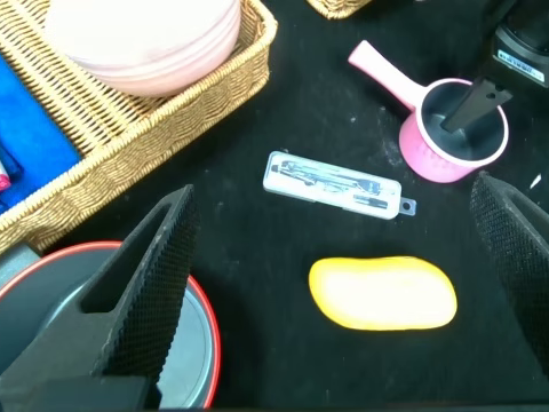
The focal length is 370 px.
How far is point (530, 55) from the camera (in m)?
0.27
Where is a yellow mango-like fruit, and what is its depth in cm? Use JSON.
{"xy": [387, 293], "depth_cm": 28.0}
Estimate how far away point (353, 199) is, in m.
0.33
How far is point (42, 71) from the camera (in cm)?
32.3
